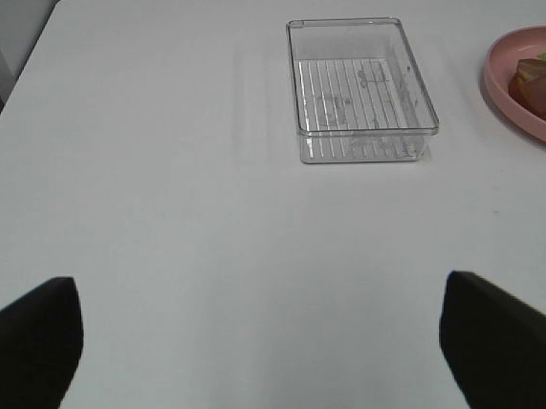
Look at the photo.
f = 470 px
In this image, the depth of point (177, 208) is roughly 0.44 meters.
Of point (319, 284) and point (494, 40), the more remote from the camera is point (494, 40).
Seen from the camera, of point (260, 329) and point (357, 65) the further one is point (357, 65).
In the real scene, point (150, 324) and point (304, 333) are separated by 0.12 meters, point to point.
